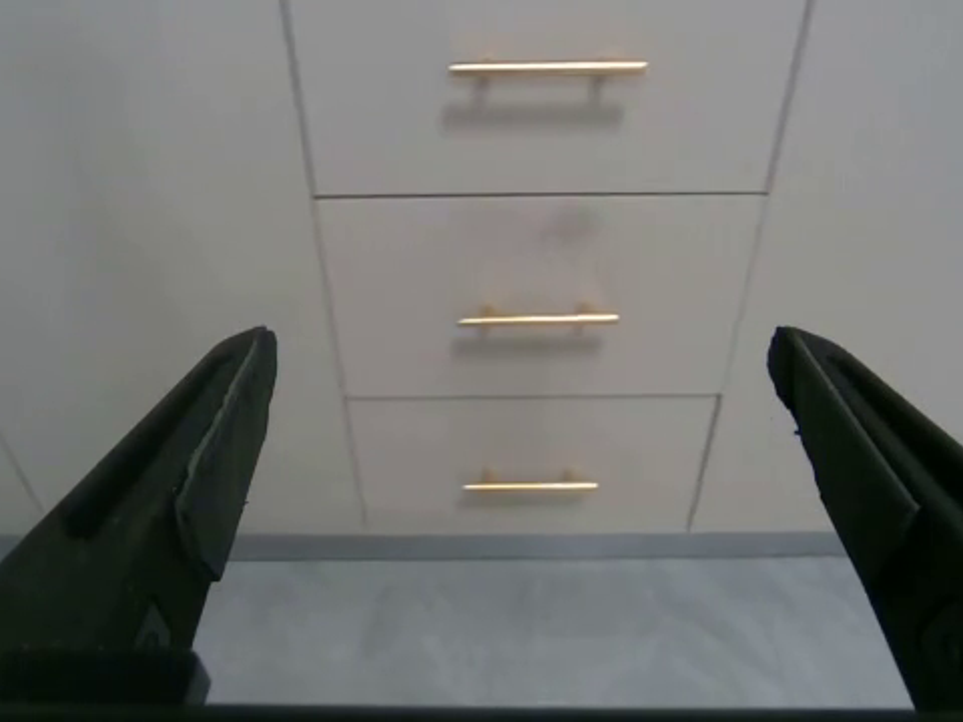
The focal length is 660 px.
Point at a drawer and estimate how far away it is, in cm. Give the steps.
Pixel: (416, 129)
Opposite edges: (301, 97), (783, 97)
Size in the image = 783 - 301 = 482 px
True size ≈ 39.1 cm
Depth = focal length · true size / size in the image = 660 · 39.1 / 482 = 53.5 cm
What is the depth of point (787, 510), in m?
0.802
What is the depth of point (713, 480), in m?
0.771
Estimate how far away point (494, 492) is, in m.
0.778
